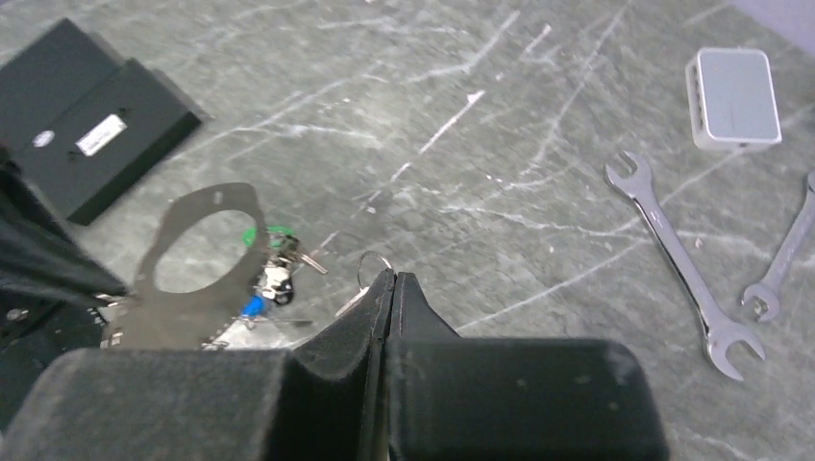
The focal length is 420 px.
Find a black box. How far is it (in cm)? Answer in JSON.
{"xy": [86, 120], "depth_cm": 42.5}
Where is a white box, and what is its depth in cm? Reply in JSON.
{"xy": [735, 96], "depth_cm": 40.9}
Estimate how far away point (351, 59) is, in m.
0.461
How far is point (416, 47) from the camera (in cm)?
46.2
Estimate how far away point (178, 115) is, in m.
0.423
